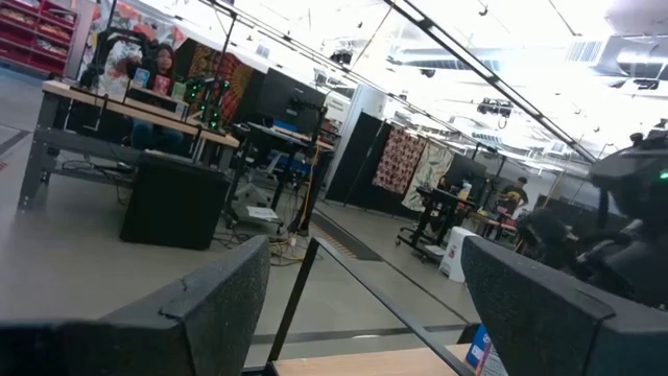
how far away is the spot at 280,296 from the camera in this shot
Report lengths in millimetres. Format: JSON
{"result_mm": 2219}

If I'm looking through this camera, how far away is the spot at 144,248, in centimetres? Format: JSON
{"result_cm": 220.8}

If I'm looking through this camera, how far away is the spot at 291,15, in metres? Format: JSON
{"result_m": 4.412}

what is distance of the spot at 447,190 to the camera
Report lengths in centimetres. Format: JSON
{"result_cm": 445.7}

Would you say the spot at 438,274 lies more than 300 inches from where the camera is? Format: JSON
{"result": false}

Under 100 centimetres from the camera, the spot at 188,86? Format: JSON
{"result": false}

